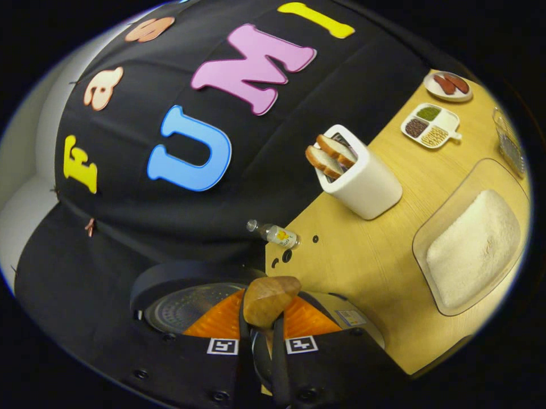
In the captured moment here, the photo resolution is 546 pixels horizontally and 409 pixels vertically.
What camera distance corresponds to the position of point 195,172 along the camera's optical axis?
0.600 metres

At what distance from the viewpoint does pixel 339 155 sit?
318 millimetres

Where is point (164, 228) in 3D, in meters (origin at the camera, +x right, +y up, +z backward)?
(-0.453, -0.111, -0.664)

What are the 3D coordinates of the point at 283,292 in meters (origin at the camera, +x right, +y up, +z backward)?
(0.006, -0.051, -0.084)

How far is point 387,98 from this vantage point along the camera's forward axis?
1.519ft

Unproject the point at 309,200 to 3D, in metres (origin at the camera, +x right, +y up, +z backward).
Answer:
(0.150, 0.020, -0.735)

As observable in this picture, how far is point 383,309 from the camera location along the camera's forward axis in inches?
10.05

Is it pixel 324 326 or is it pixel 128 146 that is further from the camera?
pixel 128 146

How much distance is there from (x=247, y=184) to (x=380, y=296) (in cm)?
57.9

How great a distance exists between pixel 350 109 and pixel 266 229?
542mm

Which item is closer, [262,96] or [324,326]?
[324,326]

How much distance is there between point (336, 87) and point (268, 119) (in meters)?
0.270

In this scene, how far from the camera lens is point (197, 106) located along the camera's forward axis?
468mm

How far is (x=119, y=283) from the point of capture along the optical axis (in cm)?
66.7

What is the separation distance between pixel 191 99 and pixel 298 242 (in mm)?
660

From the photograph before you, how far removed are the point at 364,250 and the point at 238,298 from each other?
0.376 m

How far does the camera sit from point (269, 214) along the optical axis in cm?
73.8

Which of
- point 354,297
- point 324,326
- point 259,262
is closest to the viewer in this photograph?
point 324,326

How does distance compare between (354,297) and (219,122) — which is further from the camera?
(219,122)

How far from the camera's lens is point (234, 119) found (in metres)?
0.510

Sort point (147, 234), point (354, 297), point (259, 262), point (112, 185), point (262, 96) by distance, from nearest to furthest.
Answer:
1. point (354, 297)
2. point (262, 96)
3. point (112, 185)
4. point (147, 234)
5. point (259, 262)

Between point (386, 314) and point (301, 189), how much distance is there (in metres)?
0.571

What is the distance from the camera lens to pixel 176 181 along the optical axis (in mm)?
596
